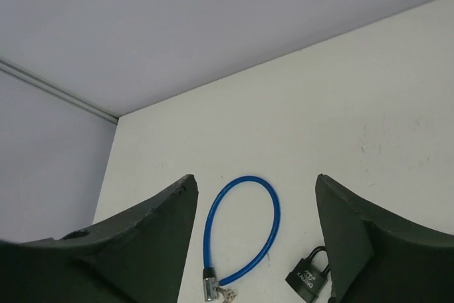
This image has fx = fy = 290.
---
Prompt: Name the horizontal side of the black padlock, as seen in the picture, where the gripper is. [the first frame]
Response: left

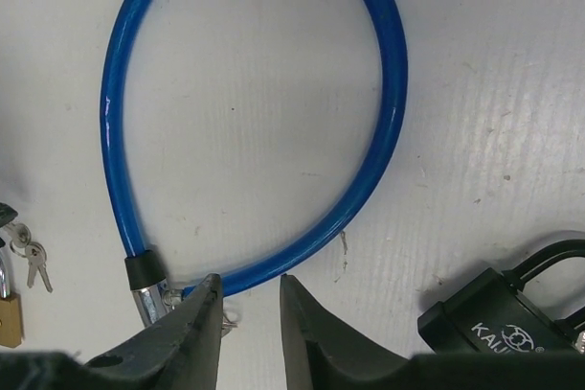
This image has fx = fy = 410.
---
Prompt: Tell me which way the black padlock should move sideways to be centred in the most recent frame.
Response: left

